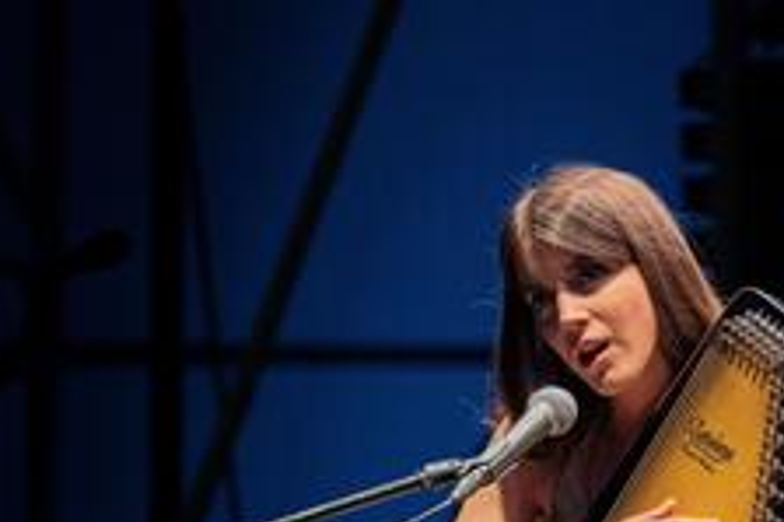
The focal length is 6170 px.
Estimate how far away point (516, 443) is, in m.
5.05
